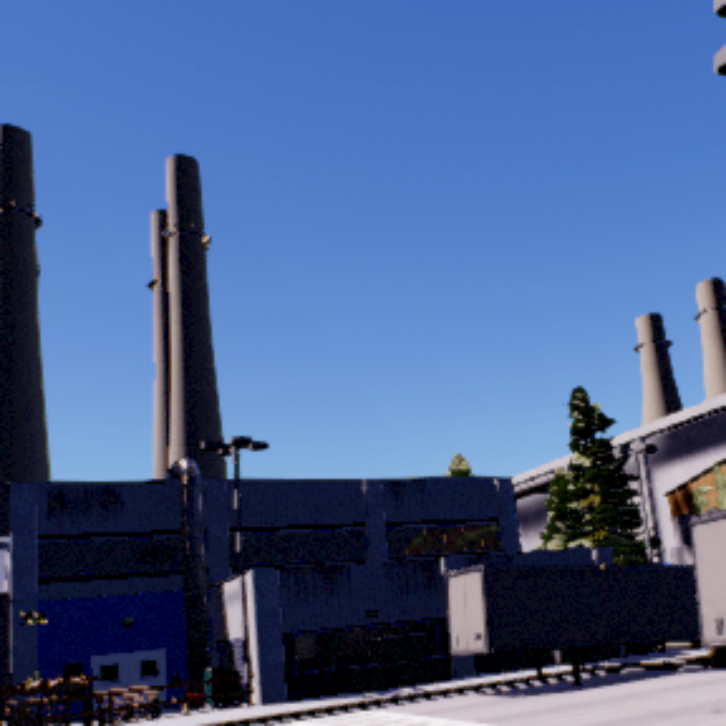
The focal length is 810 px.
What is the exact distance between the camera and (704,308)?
65118mm

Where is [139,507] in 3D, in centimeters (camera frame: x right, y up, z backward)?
(-992, -684, -3741)

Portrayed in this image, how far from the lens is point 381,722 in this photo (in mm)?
21290

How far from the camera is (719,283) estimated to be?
216ft

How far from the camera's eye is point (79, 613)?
115 feet

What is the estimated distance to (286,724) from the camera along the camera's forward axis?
23.6 m

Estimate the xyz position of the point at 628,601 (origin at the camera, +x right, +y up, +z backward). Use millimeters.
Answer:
(9460, -8501, -26811)

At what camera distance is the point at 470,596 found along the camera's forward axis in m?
25.8

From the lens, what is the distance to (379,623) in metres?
31.2

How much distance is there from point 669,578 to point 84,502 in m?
25.1

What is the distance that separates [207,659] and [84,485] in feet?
30.9

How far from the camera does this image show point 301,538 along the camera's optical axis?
39.7m

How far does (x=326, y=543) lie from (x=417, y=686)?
12068 millimetres

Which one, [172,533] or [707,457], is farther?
[707,457]

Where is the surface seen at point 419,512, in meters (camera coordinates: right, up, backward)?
(3.13, -8.19, -42.25)

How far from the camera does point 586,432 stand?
4197 cm

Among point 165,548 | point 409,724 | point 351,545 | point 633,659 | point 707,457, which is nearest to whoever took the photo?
point 409,724

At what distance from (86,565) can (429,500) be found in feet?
56.0

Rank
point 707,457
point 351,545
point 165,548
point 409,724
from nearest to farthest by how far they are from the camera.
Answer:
1. point 409,724
2. point 165,548
3. point 351,545
4. point 707,457

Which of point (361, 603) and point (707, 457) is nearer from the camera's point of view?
point (361, 603)

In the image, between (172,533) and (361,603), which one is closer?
(361,603)

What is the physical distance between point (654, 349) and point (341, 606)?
50.0 metres

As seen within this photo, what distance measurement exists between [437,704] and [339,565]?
836cm
